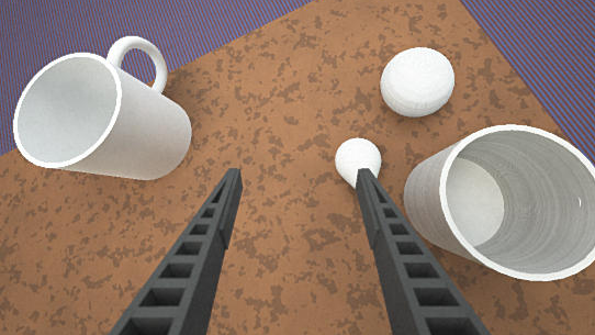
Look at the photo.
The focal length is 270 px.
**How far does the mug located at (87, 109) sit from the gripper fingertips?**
About 23.4 cm

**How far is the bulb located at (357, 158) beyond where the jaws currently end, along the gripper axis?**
About 6.6 cm

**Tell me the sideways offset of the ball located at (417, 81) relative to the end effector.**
Right 8.8 cm

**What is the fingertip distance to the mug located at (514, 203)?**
About 18.0 cm

